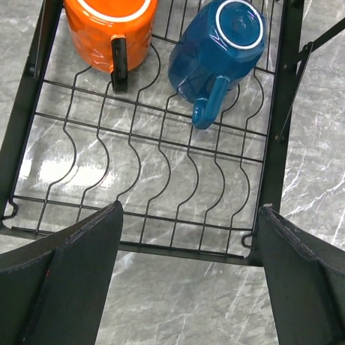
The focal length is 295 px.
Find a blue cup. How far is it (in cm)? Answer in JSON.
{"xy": [217, 43], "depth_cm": 25.6}
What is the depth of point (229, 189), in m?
0.393
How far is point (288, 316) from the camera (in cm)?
9.9
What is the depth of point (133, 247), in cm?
34.5
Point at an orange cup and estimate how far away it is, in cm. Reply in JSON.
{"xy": [109, 24], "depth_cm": 25.5}
